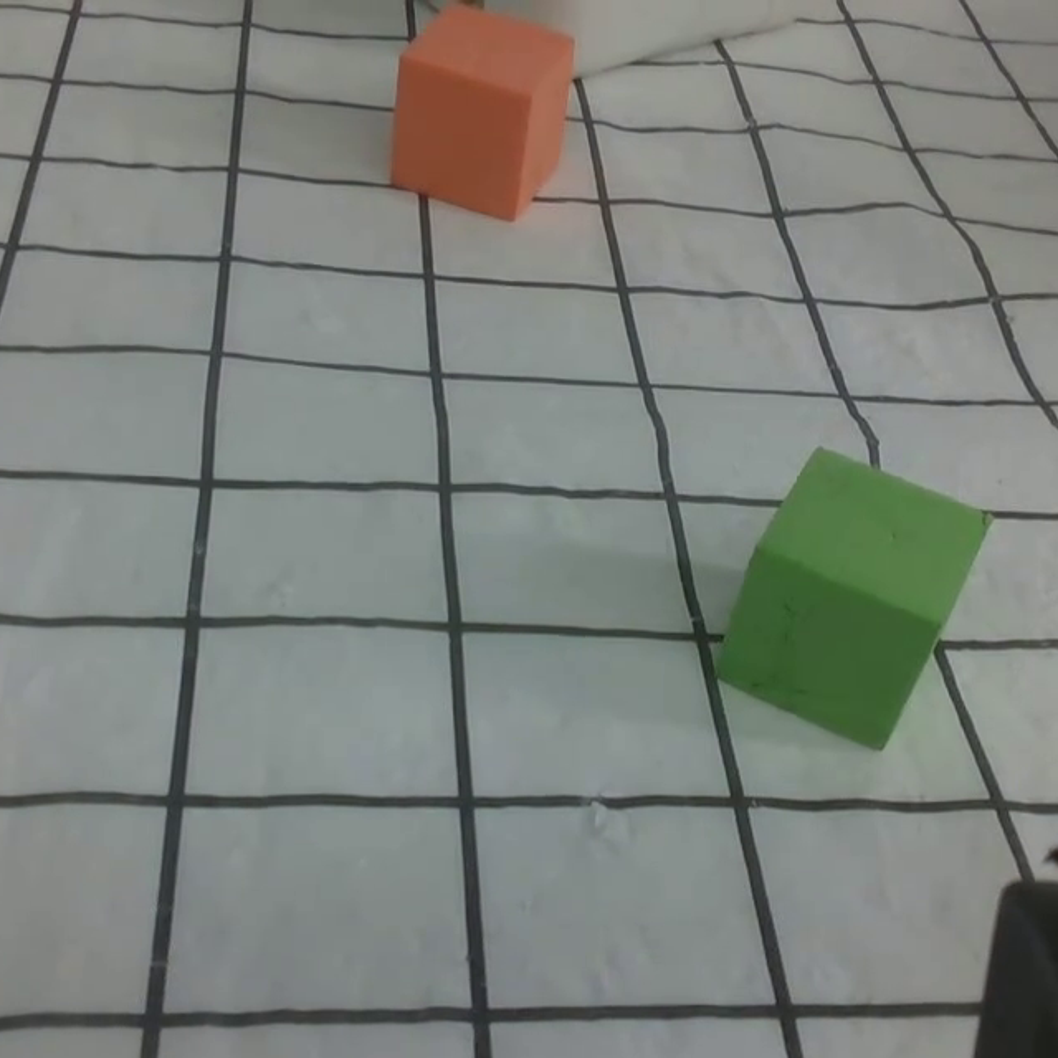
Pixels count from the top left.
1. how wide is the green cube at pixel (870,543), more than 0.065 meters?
No.
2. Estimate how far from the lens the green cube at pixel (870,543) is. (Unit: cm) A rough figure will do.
Approximately 26 centimeters.
